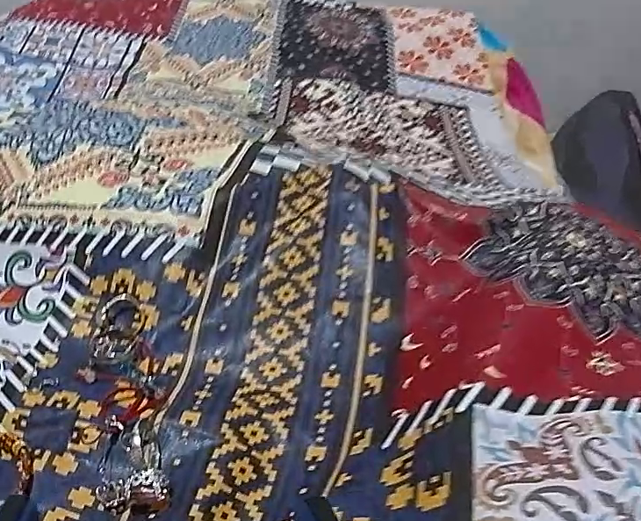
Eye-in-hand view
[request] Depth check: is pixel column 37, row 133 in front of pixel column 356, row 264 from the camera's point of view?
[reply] no
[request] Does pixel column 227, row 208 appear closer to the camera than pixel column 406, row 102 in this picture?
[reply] yes
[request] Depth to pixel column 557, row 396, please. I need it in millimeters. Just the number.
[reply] 172
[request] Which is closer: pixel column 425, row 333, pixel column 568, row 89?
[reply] pixel column 425, row 333
